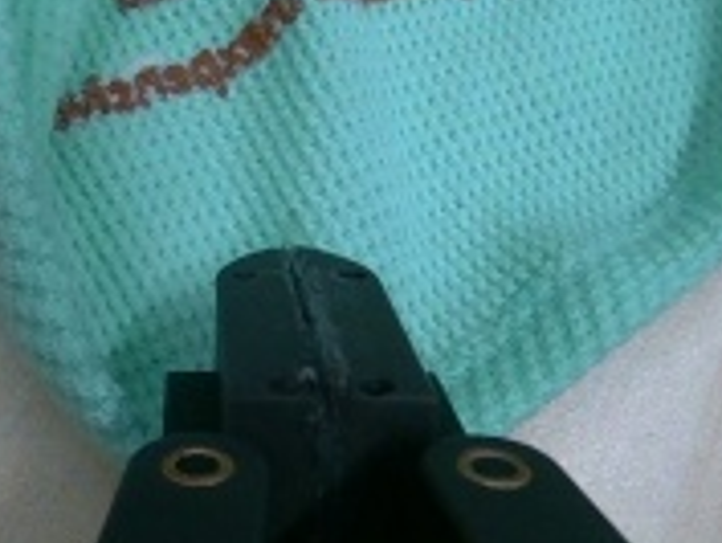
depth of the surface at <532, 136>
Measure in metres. Approximately 0.119 metres.
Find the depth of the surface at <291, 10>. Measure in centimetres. Estimated at 11.1 centimetres.
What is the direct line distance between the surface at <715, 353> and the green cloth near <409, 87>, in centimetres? approx 5.7 centimetres
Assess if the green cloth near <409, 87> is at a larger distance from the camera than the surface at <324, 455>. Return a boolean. true
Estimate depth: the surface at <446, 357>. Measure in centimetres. I'd estimate 10.2 centimetres.
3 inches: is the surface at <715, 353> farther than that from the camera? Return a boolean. true
